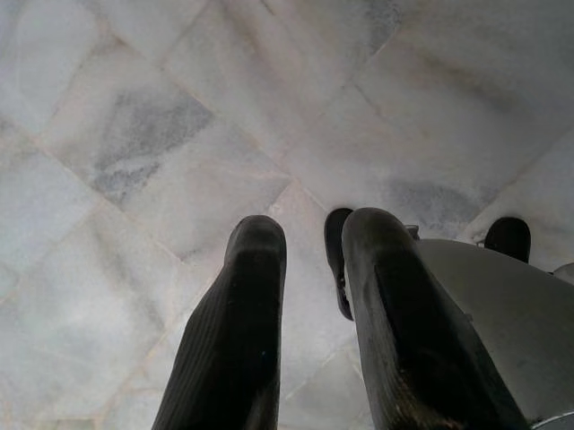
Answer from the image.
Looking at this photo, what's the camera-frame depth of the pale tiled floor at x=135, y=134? 64.4 centimetres
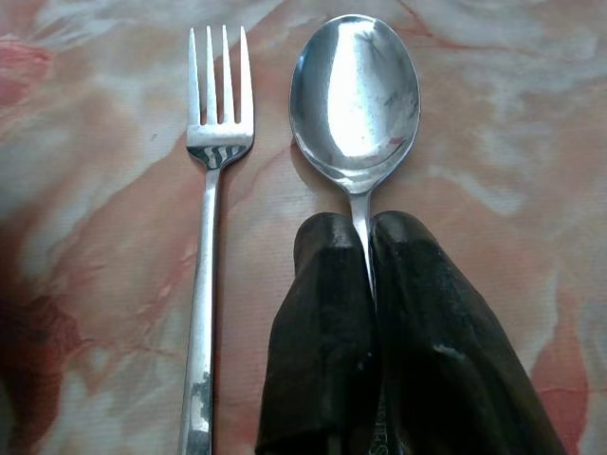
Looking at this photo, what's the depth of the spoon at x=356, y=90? 12.8 centimetres
